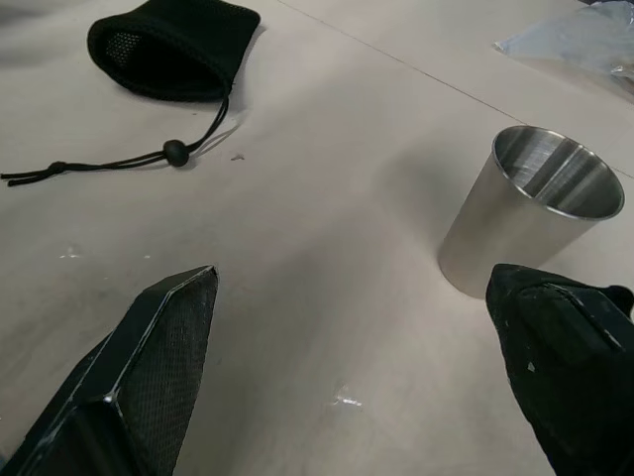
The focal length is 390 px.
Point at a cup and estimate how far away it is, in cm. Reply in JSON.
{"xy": [530, 212], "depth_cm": 16.7}
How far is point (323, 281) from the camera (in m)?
0.205
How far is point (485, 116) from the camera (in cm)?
33.7
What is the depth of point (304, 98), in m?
0.306
